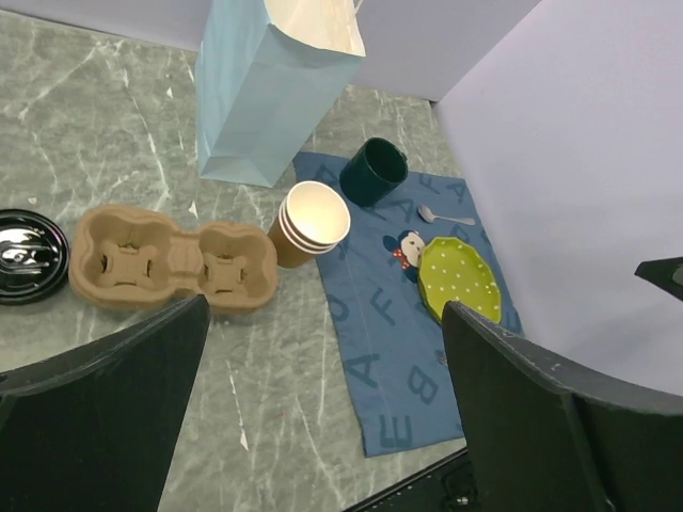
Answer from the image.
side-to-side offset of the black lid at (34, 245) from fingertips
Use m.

Left: 0.305 m.

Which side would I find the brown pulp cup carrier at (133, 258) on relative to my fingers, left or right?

Left.

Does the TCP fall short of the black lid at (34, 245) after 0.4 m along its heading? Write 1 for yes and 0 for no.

0

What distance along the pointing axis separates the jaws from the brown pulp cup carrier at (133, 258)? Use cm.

21.4 cm.

